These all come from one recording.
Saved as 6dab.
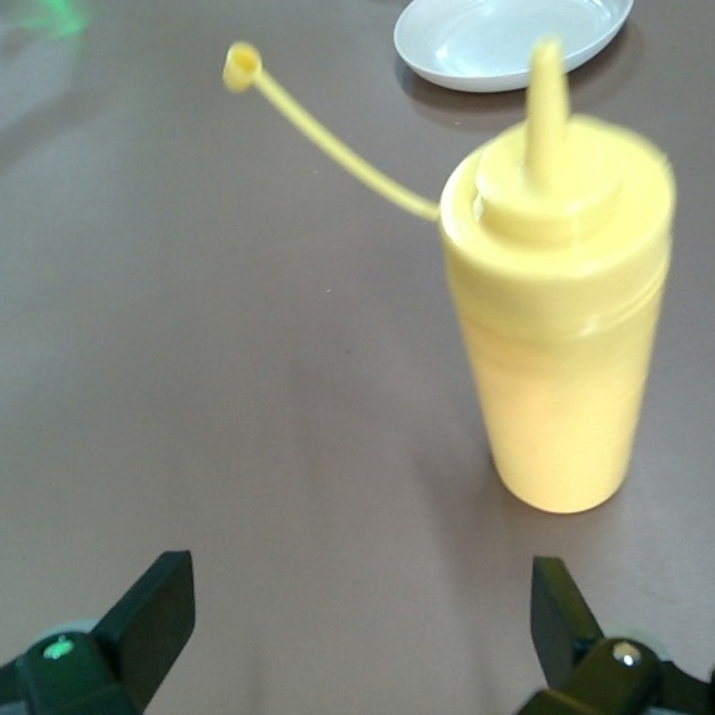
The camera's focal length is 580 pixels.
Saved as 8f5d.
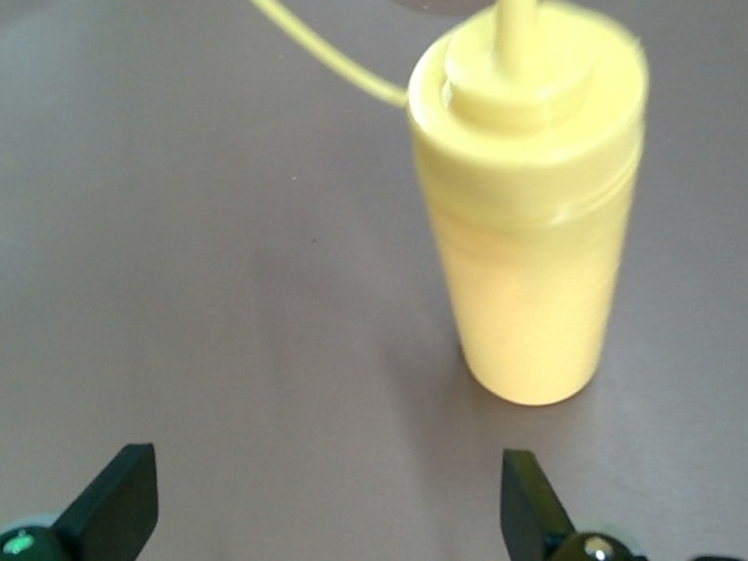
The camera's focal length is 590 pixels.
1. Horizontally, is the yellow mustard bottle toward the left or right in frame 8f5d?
right
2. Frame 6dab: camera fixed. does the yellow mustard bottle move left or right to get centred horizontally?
left
